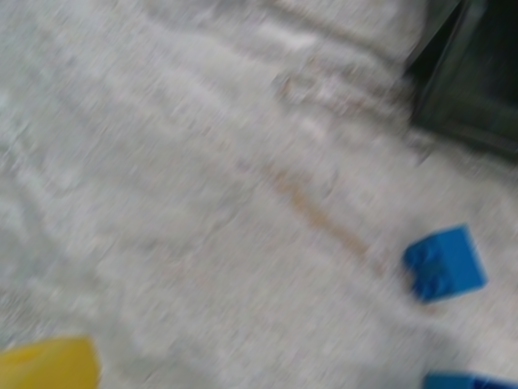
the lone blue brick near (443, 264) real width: 35 millimeters
